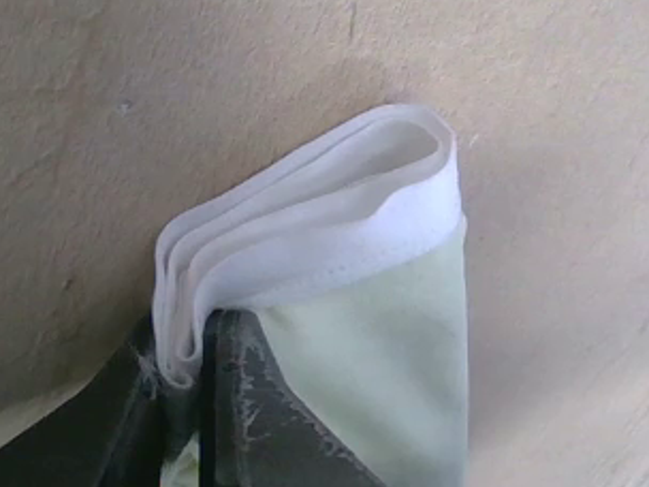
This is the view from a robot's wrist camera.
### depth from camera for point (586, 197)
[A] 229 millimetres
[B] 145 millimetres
A

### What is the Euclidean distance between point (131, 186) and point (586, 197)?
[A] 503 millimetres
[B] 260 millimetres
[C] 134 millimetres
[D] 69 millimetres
C

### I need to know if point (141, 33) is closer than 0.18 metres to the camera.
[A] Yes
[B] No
A

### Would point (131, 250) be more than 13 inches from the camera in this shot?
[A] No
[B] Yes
A

